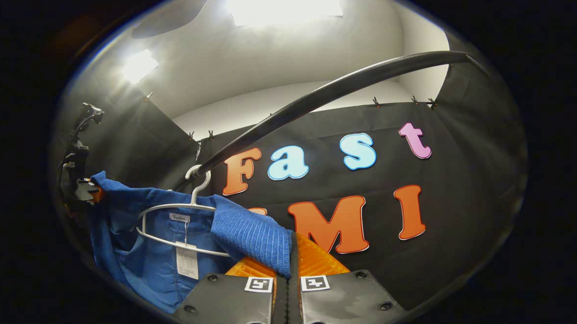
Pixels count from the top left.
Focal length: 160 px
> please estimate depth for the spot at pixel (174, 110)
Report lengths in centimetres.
The depth is 205.7 cm.
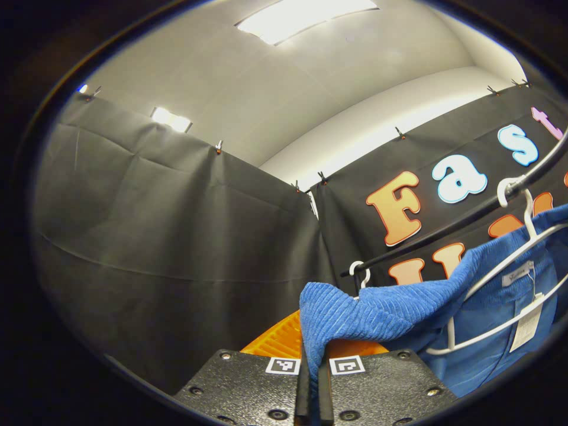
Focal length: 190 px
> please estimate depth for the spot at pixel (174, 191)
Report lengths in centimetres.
The depth is 54.2 cm.
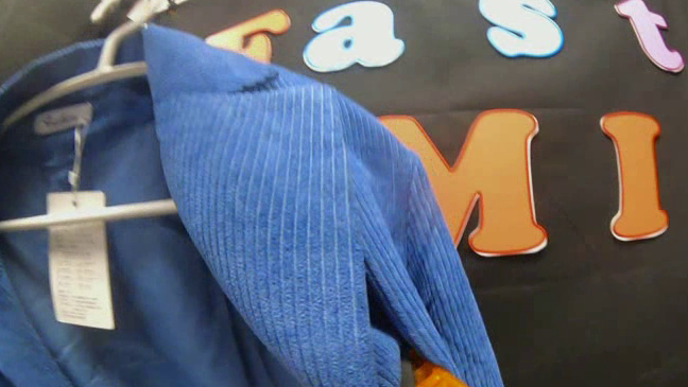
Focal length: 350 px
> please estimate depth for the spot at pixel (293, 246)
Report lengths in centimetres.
The depth is 10.9 cm.
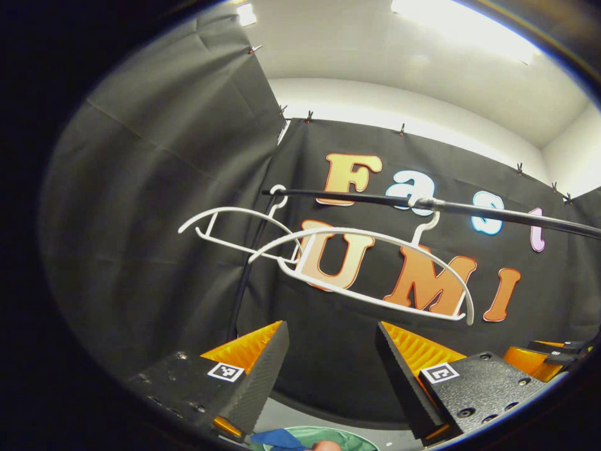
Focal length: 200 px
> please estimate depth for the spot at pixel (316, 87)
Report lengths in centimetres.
The depth is 161.6 cm.
